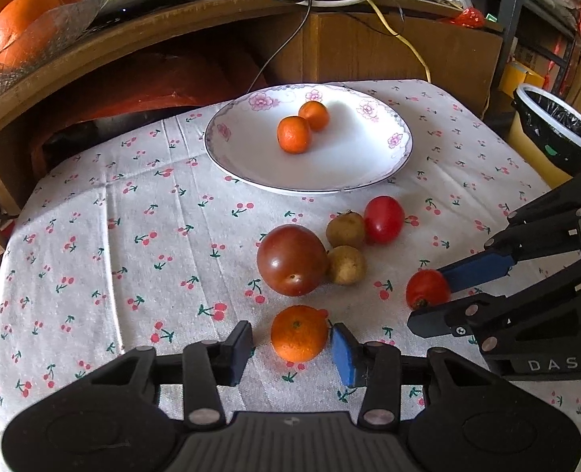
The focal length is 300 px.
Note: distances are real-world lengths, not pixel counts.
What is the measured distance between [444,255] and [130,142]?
33.2cm

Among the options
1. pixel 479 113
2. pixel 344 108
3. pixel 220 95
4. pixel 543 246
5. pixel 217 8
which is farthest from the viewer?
pixel 479 113

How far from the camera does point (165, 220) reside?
22.5 centimetres

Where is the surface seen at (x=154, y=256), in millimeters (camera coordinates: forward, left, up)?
(201, 99, -13)

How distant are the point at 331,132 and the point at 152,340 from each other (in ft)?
0.80

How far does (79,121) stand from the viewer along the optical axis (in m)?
0.27

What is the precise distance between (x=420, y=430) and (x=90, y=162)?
1.220 feet

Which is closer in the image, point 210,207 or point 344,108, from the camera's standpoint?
point 210,207

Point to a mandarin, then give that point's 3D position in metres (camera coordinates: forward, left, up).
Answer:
(300, 333), at (0.144, -0.005, -0.049)

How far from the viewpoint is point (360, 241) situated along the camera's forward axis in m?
0.19

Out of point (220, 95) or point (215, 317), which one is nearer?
point (215, 317)

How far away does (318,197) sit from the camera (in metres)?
0.24

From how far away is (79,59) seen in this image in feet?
0.58

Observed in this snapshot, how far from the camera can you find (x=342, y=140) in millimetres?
278

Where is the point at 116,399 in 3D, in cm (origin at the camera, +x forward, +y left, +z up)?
(5.6, 4.4, -3.9)

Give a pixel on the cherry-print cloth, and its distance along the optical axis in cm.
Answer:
[89,241], 20.9 cm

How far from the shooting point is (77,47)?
173 millimetres

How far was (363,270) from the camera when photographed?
17.8cm

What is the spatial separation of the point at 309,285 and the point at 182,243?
102 millimetres
